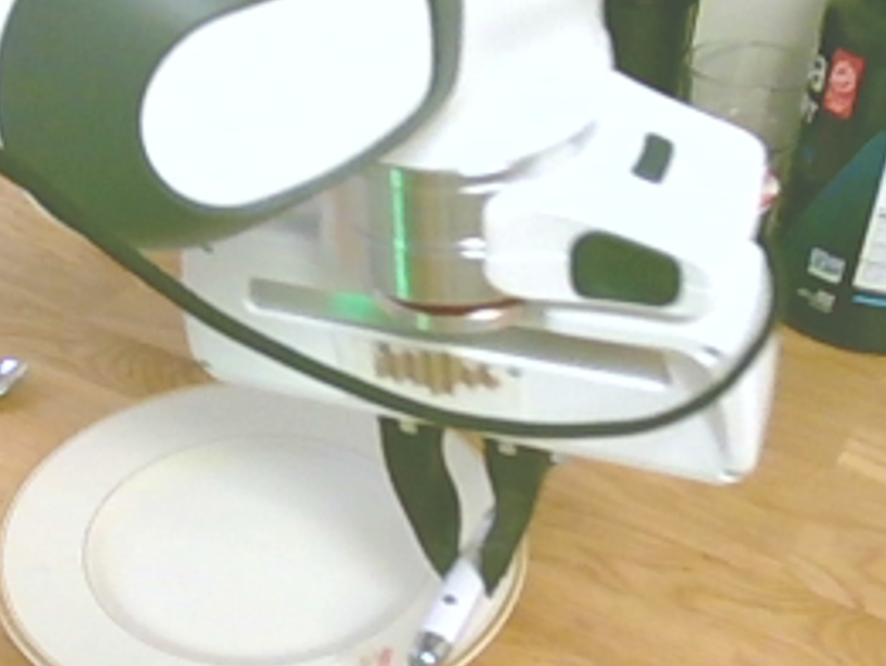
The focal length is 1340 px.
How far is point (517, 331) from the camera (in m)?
0.41
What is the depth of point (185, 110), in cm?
26.9
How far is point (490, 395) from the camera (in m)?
0.43
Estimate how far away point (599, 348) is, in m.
0.40
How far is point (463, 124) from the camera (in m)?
0.34
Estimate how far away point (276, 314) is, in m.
0.44
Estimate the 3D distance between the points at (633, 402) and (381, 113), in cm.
15.4
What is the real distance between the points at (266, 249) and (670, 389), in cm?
13.3
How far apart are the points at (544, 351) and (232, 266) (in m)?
0.11
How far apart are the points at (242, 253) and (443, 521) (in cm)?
13.2
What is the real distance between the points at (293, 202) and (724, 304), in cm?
12.9
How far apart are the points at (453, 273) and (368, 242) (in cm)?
2.5
